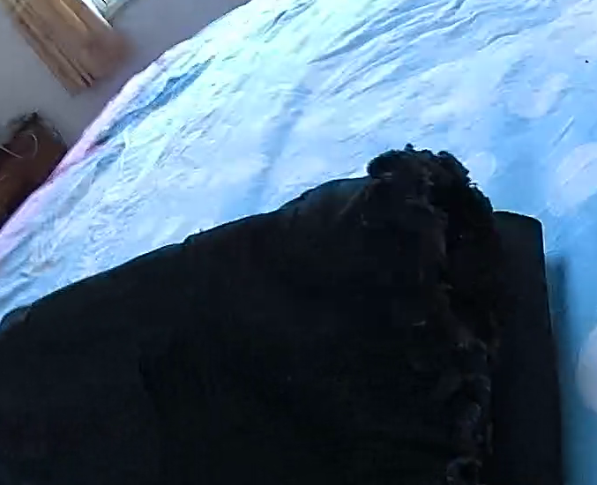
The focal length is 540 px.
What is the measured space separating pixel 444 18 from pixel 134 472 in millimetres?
389

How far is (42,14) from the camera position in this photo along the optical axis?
7.199 feet

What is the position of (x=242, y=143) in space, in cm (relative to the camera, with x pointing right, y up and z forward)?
(-4.6, 8.1, 43.5)

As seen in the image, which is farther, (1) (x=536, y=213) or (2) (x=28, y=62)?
(2) (x=28, y=62)

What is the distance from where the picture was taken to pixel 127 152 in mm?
732

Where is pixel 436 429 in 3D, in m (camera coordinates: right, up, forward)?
(0.028, -0.038, 0.105)

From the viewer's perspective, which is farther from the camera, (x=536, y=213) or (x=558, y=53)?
(x=558, y=53)

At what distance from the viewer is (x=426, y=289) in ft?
0.389

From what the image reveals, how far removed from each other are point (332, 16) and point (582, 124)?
48.9 cm

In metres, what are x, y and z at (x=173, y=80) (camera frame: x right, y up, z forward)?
(-0.232, 0.305, 0.952)

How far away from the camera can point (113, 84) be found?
2.516m

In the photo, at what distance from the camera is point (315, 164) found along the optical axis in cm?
31.7

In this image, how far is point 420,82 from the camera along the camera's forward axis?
32.7 centimetres

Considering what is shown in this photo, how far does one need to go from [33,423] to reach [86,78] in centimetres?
251.1

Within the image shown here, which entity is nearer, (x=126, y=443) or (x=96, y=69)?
(x=126, y=443)

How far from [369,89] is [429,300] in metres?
0.274

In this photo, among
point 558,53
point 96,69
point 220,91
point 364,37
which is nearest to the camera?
point 558,53

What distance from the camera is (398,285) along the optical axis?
4.89 inches

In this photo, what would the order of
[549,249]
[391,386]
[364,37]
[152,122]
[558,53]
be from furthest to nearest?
1. [152,122]
2. [364,37]
3. [558,53]
4. [549,249]
5. [391,386]

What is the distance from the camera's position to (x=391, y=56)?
392 millimetres

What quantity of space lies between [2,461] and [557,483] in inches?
9.08

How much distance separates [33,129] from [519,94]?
2.777m

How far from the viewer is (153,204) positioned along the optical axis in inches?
18.84
